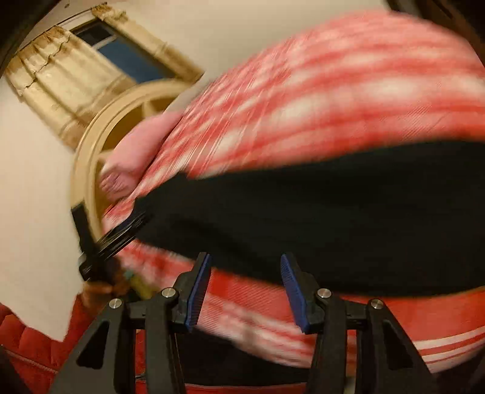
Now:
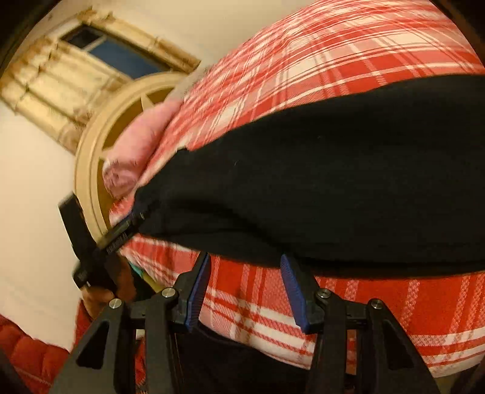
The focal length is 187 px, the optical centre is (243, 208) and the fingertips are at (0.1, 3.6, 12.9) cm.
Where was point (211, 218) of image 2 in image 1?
[207, 238]
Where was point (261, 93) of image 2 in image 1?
[260, 124]
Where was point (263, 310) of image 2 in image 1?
[261, 316]
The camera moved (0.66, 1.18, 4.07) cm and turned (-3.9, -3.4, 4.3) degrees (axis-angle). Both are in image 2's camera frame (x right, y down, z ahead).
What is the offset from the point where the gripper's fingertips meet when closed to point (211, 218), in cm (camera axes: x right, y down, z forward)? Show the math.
Match in image 1: (207, 238)
Lens distortion: small
Corrected for the turn = (207, 238) rotated by (3.9, 3.4, -4.3) degrees = (220, 227)
Shift in x = 220 - 211 = 9 px, too small to triangulate
Depth: about 19.0 cm
Right of the camera = (x - centre x) * depth / focal length = (211 - 243) * 19.0 / 187 = -3.3 cm
Down from the camera = (y - centre y) * depth / focal length = (218 - 208) * 19.0 / 187 = 1.0 cm
From the fingertips = (right, down, depth) - fingertips = (-3.3, 1.0, 19.0) - (0.1, 3.6, 12.9) = (-3.4, -2.6, 6.1) cm
Would the fingertips close on that exact spot? no
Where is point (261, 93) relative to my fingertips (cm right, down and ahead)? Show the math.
Match in image 1: (260, 124)
Lens distortion: too large to triangulate
Depth: about 25.3 cm
Right of the camera: about 2.7 cm
Down from the camera: about -18.2 cm
From the fingertips = (right, down, depth) - fingertips = (2.7, -18.2, 25.3) - (0.1, 3.6, 12.9) = (2.6, -21.8, 12.4) cm
Would the fingertips close on that exact spot? no
